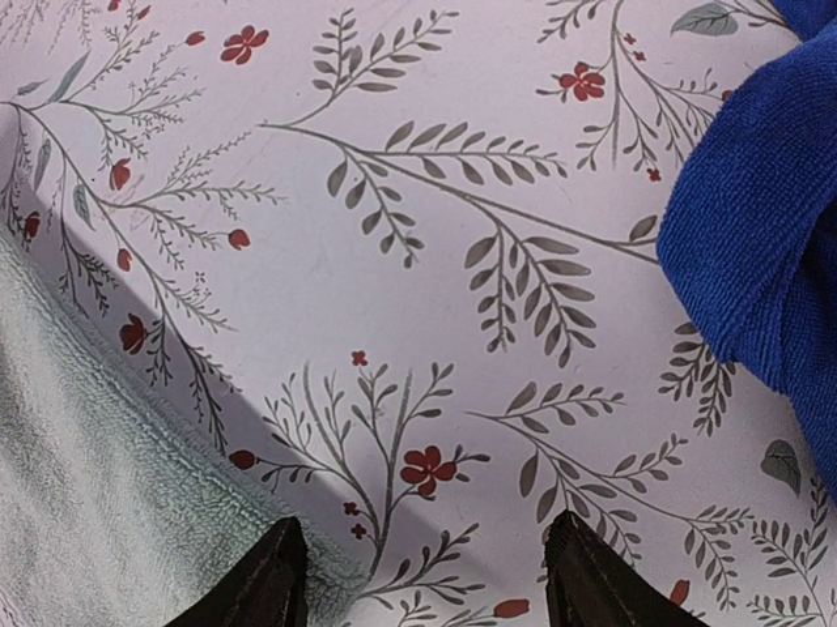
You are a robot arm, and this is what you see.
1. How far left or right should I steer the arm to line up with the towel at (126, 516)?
Left by 8.8 cm
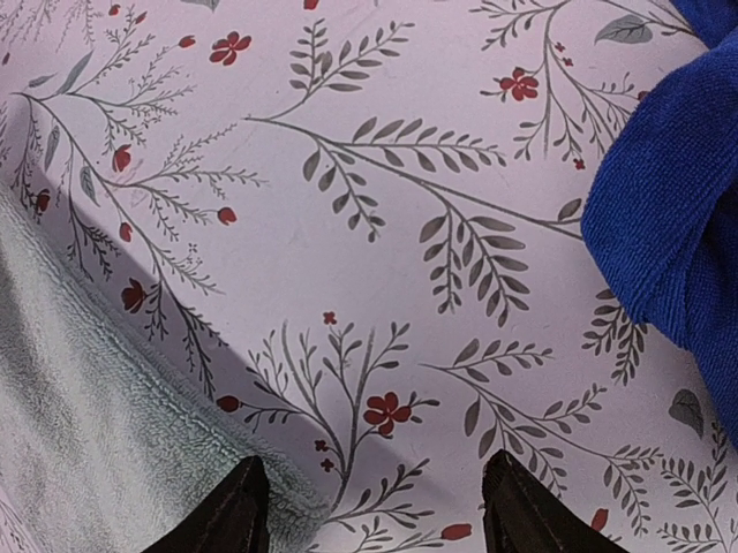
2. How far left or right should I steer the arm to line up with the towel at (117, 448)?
Left by 8.6 cm
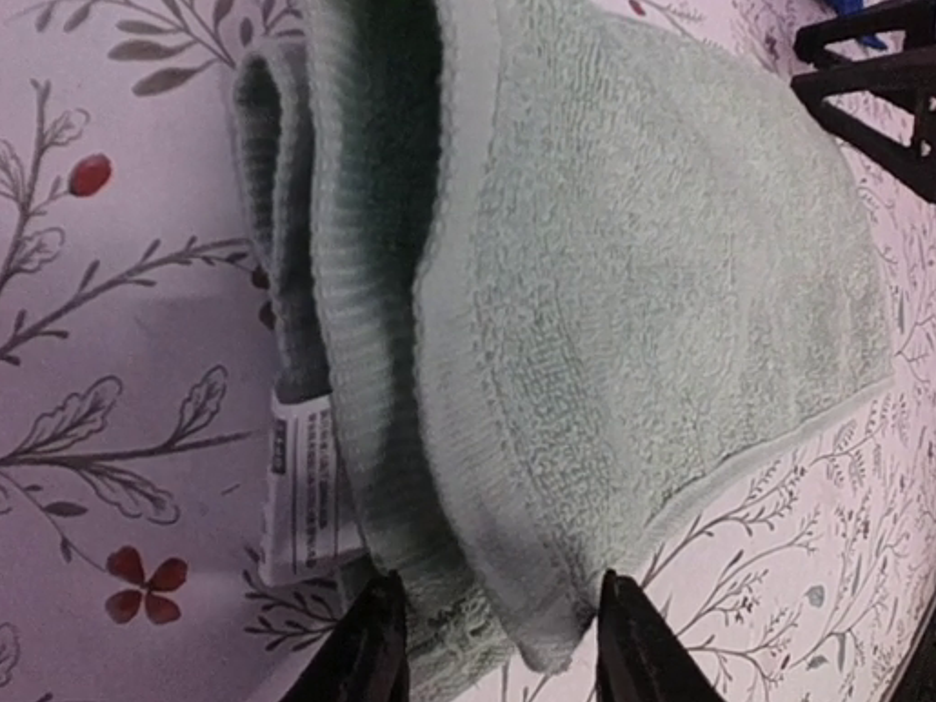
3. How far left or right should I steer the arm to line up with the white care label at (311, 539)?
Left by 3.1 cm
